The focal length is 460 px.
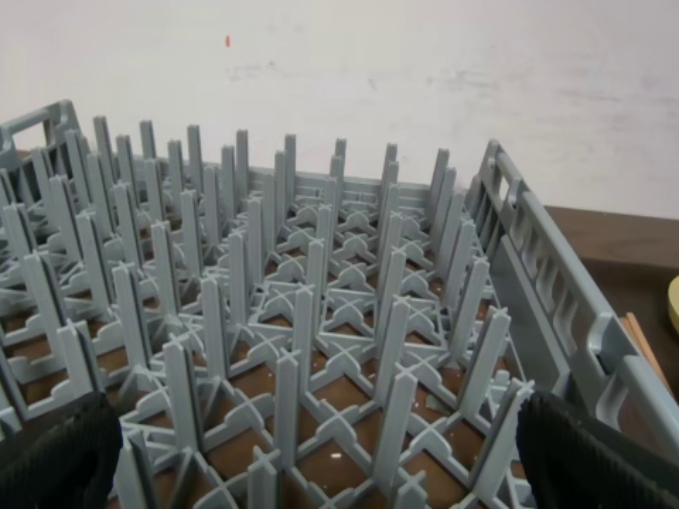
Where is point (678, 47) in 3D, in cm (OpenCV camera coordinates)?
(36.4, -22.4, 51.2)

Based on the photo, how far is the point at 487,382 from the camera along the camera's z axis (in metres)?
0.292

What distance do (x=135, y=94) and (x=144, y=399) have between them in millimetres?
449

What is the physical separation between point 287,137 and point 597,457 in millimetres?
467

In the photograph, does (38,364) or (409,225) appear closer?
(38,364)

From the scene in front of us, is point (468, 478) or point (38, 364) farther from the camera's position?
point (38, 364)

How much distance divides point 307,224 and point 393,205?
98 mm

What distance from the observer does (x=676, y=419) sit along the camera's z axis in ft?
0.622

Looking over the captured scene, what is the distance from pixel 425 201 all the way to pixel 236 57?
0.937 feet

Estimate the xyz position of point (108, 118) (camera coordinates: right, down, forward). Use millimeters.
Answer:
(-310, -183, 596)

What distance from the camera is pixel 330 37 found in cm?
53.2

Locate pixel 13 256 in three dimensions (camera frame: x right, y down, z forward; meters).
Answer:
(-0.284, 0.002, 0.381)

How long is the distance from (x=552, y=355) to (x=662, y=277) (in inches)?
10.42

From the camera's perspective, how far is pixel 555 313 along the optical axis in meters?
0.302

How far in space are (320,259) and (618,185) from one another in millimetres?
459

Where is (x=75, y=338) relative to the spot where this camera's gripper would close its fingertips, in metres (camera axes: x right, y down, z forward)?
(-0.120, 0.007, 0.118)

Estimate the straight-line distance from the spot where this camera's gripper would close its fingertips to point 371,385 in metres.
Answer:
0.228

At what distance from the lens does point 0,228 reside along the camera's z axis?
1.373ft

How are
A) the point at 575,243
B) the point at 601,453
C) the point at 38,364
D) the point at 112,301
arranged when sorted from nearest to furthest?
1. the point at 601,453
2. the point at 38,364
3. the point at 112,301
4. the point at 575,243

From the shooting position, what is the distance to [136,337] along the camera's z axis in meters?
0.283

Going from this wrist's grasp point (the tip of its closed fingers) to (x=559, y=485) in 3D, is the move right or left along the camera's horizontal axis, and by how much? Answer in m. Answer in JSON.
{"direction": "right", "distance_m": 0.043}

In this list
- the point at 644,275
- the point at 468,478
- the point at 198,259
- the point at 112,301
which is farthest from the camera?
the point at 644,275

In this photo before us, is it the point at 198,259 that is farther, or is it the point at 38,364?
the point at 198,259

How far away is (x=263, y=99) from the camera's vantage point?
57.1cm

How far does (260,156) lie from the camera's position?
1.994 ft

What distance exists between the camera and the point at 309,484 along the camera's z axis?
240mm

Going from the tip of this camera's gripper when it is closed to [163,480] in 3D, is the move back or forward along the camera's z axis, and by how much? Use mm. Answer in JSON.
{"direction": "forward", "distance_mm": 150}
